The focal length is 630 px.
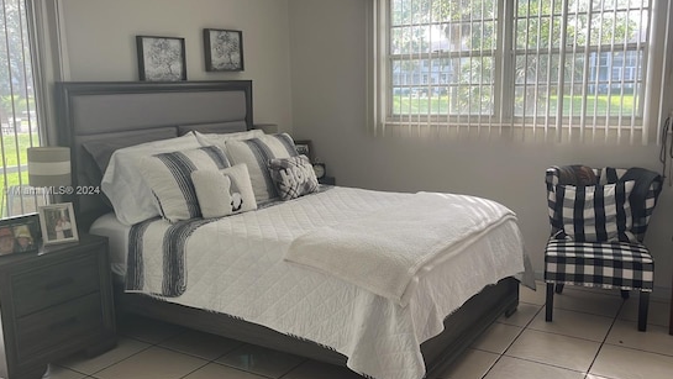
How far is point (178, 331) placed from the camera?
372 cm

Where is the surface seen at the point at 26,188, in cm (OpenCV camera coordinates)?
(-171, -1, 346)

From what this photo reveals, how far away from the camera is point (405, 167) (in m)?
4.95

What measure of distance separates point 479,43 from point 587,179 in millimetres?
1218

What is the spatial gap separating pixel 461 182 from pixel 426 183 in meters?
0.28

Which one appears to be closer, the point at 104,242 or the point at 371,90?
the point at 104,242

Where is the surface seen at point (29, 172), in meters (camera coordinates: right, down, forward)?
(-1.58, -0.09, 3.23)

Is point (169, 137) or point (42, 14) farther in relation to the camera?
point (169, 137)

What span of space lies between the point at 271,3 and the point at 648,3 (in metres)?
2.79

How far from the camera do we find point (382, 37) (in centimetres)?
485

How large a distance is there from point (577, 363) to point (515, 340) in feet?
1.27

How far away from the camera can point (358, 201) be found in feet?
12.7

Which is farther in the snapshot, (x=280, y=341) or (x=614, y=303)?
(x=614, y=303)

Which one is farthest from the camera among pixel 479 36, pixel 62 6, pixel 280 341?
pixel 479 36

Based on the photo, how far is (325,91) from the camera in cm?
522

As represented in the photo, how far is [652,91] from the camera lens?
3.94 meters

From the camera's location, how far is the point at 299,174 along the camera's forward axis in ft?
13.3

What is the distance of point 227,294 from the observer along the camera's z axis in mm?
3058

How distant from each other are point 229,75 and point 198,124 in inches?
23.3

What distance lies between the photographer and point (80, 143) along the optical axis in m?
3.62

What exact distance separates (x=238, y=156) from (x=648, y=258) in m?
2.49

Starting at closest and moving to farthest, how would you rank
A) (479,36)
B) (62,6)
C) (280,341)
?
(280,341) < (62,6) < (479,36)

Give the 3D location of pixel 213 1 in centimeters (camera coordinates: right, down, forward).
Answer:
(-90, -137, 458)
